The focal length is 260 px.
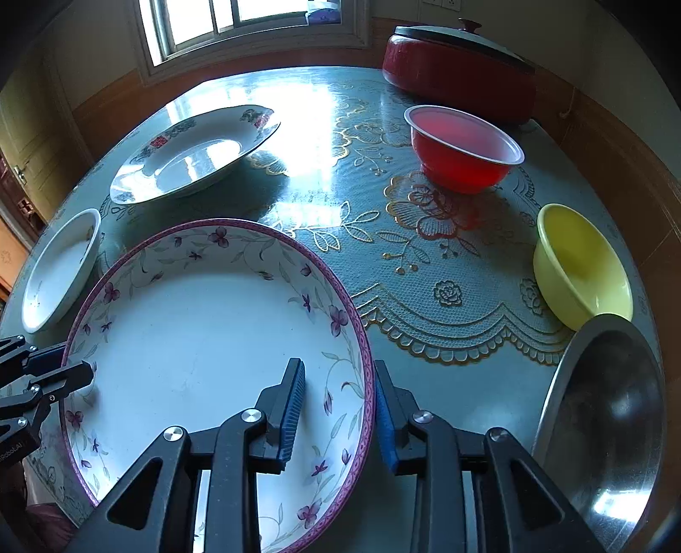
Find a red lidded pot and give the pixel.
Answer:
(460,72)

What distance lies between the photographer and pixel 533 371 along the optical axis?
0.13 m

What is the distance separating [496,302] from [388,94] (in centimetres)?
42.8

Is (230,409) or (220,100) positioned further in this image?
(220,100)

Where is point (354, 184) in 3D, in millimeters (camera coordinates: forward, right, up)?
(217, 17, 99)

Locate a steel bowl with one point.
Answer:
[605, 409]

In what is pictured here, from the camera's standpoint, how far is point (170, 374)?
12.7 centimetres

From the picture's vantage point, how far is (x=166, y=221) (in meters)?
0.20

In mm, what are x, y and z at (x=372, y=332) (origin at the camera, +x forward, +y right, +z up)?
(151, 22, -21)

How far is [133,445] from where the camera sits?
10.3cm

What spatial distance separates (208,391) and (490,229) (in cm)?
24.1

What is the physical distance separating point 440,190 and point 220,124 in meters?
0.27

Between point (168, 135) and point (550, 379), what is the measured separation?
1.522 ft

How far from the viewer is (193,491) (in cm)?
5.3

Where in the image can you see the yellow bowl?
(583, 268)

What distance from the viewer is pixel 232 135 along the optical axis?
0.25m

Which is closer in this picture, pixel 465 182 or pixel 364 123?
pixel 465 182

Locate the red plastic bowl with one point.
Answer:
(464, 149)

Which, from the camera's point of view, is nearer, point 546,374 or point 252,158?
point 546,374

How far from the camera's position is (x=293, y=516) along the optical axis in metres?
0.08

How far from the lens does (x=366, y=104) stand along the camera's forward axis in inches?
13.02
